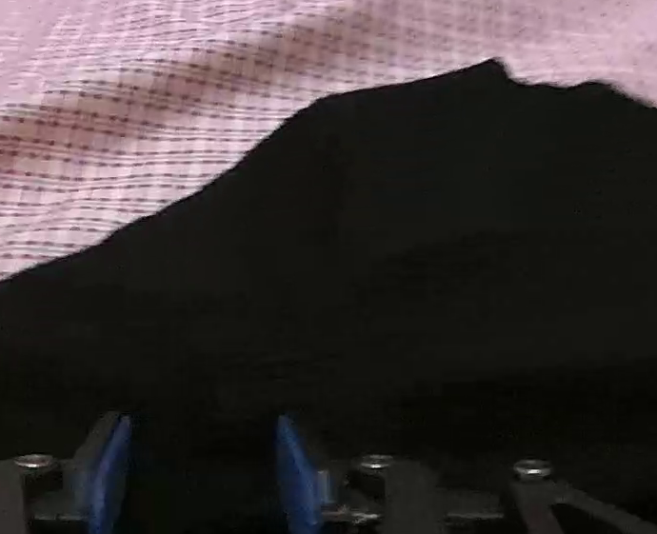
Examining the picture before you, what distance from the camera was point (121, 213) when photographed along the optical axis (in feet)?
0.76

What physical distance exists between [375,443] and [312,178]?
10.4 centimetres

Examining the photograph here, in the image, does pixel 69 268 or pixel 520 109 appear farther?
pixel 520 109

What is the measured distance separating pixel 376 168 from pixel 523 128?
63 millimetres

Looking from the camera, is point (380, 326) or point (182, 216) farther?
point (182, 216)

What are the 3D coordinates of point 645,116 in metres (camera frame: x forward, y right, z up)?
(0.266, 0.130, 0.060)

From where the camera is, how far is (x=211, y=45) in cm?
27.2

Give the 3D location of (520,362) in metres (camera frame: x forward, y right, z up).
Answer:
(0.174, 0.049, -0.023)

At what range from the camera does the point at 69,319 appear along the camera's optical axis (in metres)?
0.18

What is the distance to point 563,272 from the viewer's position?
20.1 centimetres

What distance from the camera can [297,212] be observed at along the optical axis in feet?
0.73

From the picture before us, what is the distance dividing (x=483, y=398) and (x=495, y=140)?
11.4 centimetres

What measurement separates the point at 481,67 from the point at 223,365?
7.07 inches

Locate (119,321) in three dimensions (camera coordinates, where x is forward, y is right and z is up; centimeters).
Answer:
(18.1, -5.4, -1.4)

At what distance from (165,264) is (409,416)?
0.286 ft

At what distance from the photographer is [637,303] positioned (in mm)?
191

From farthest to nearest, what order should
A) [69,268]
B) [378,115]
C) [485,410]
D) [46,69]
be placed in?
1. [46,69]
2. [378,115]
3. [69,268]
4. [485,410]

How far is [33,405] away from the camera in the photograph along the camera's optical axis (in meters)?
0.16

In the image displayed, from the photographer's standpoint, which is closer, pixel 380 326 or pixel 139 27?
pixel 380 326

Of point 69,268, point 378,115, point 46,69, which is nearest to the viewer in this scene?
point 69,268

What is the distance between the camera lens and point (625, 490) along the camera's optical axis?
0.480ft

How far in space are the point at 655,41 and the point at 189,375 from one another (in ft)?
0.92

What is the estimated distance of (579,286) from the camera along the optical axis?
196mm
